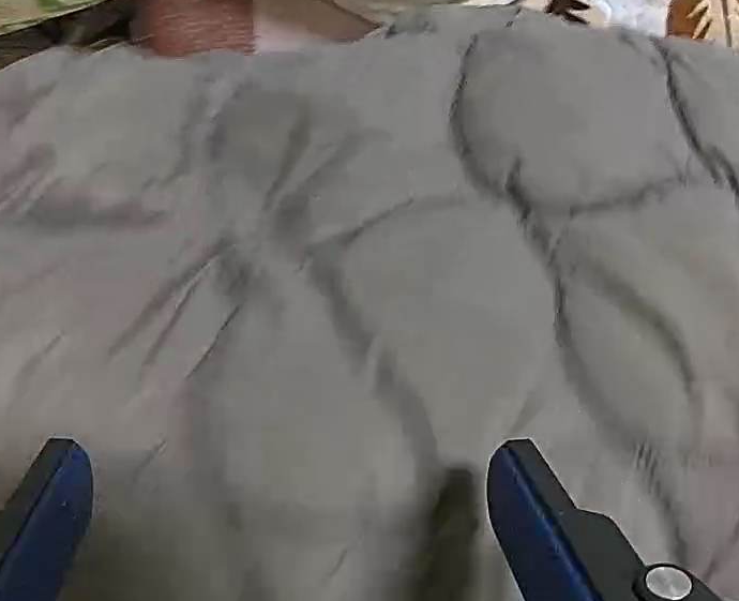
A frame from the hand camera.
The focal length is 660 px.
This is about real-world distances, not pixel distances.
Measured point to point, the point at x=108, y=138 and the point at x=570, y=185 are 14.5 centimetres apart.
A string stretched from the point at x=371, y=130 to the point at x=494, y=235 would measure 5.4 centimetres.
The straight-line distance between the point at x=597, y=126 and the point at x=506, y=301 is 8.7 centimetres.
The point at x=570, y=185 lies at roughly 19.8 centimetres from the camera.
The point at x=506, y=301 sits 16.8 centimetres from the camera.
